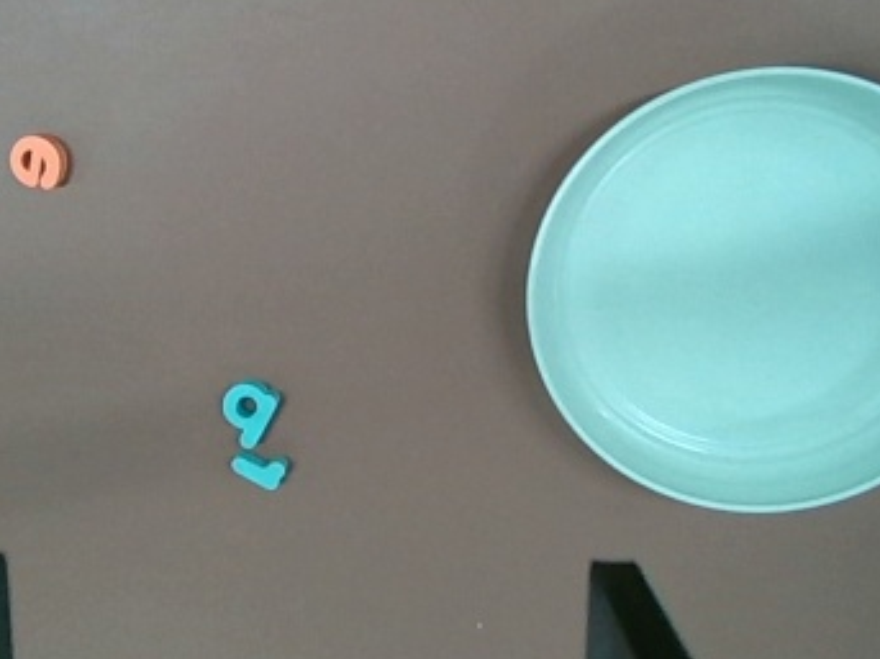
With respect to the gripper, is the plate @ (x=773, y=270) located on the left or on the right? Right
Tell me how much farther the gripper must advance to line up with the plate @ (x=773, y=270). 0.273 meters
